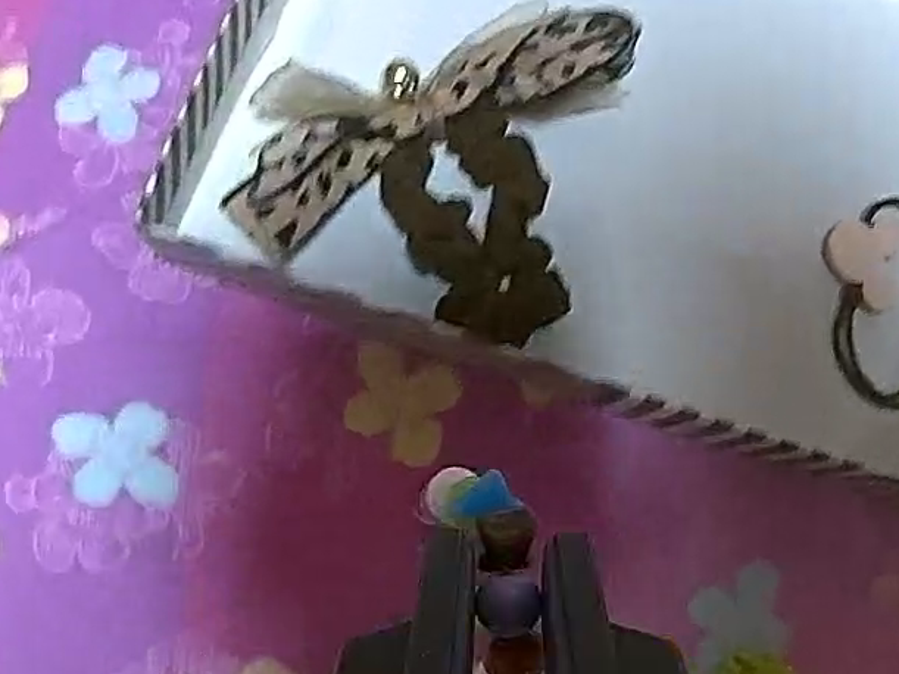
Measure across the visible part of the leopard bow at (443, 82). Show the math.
True size ≈ 12.0 cm
Edge pixels: (238, 185), (596, 7)
Size in pixels = sqrt((596 - 238)^2 + (185 - 7)^2) = 400 px
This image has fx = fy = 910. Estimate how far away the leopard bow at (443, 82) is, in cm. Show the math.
Depth = focal length * true size / size in pixels = 910 * 12.0 / 400 = 27.3 cm
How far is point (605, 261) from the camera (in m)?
0.303
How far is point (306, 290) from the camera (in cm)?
25.6
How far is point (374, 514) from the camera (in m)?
0.275
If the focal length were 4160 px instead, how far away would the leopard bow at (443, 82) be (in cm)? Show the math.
Depth = focal length * true size / size in pixels = 4160 * 12.0 / 400 = 124.8 cm
